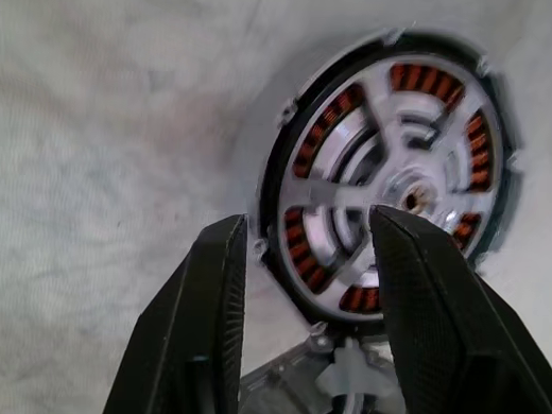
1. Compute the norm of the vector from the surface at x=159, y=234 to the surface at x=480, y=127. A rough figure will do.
Approximately 108 millimeters
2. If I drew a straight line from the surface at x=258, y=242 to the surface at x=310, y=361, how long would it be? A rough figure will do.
Approximately 40 millimeters
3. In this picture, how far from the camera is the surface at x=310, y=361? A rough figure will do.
Approximately 129 millimeters
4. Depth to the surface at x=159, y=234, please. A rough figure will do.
Approximately 132 millimeters
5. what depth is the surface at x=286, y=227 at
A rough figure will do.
Approximately 121 millimeters
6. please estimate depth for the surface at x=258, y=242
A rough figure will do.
Approximately 123 millimeters
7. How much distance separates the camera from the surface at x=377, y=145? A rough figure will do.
Approximately 121 millimeters
